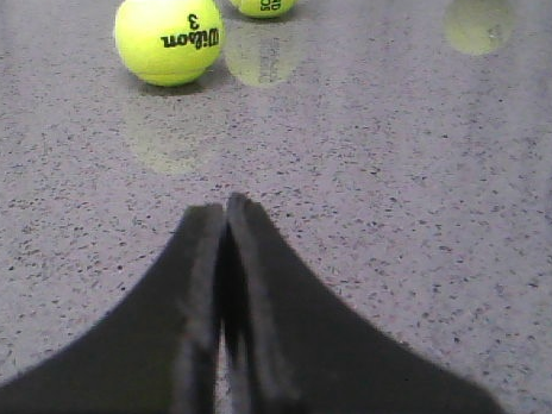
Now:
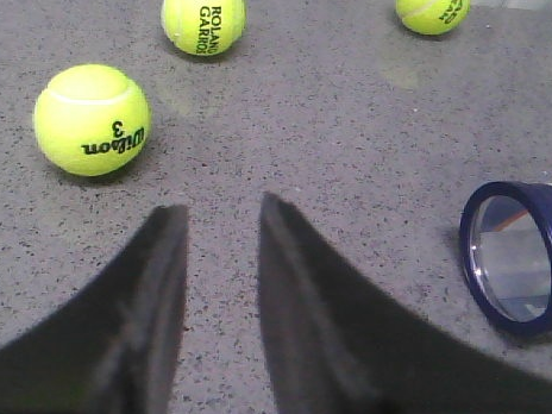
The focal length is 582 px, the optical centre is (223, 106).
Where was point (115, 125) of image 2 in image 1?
[191, 17]
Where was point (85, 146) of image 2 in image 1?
[164, 39]
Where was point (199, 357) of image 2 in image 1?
[297, 191]
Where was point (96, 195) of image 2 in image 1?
[178, 100]
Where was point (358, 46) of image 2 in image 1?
[421, 4]
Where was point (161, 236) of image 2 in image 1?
on the gripper
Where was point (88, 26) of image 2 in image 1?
hidden
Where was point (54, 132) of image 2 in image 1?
[133, 31]
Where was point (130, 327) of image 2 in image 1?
on the gripper
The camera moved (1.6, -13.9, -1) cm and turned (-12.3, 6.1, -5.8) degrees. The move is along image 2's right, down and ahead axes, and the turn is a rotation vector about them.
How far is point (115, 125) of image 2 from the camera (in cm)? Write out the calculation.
Match in image 1: (191, 17)
Lens distortion: small
With the camera's turn undone = (191, 17) rotated by (12.3, -6.1, 5.8) degrees = (141, -125)
Disparity in y = -125 - 125 = -250 px
Pixels from centre = -125 - 106 = -231 px
Depth = (focal length * move down - pixels from centre * move ahead) / disparity = (582 * (-13.9) - (-231) * (-1)) / (-250) = (-8089.8 - 231) / (-250) = -8320.8 / (-250) = 33.3 cm
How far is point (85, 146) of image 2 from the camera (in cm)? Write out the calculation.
Match in image 1: (164, 39)
Lens distortion: small
With the camera's turn undone = (164, 39) rotated by (12.3, -6.1, 5.8) degrees = (110, -105)
Disparity in y = -105 - 146 = -251 px
Pixels from centre = -105 - 106 = -211 px
Depth = (focal length * move down - pixels from centre * move ahead) / disparity = (582 * (-13.9) - (-211) * (-1)) / (-251) = (-8089.8 - 211) / (-251) = -8300.8 / (-251) = 33.1 cm
